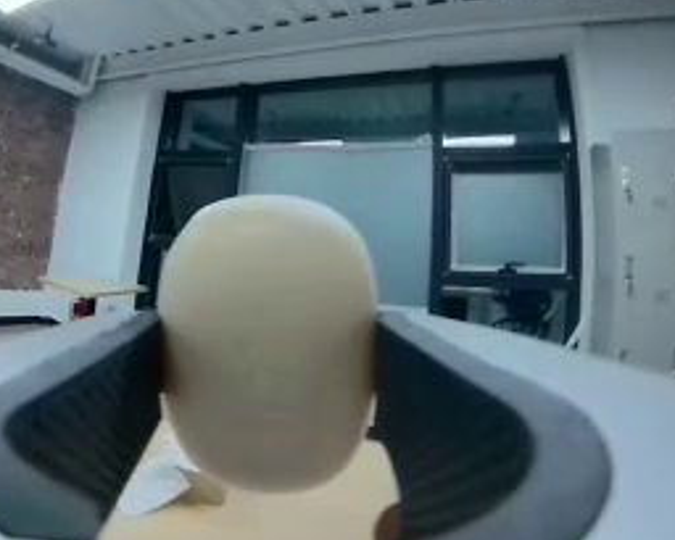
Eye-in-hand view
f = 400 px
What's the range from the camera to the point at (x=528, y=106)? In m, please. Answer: 2.58
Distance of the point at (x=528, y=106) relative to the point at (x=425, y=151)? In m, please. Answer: 0.81
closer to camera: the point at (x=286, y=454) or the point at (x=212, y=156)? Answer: point at (x=286, y=454)
